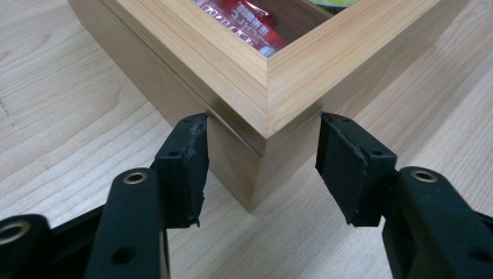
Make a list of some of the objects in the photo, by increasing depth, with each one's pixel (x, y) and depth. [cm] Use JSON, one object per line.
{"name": "wooden box", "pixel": [264, 112], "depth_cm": 8.2}
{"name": "red snack packet", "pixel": [251, 24], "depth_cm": 14.3}

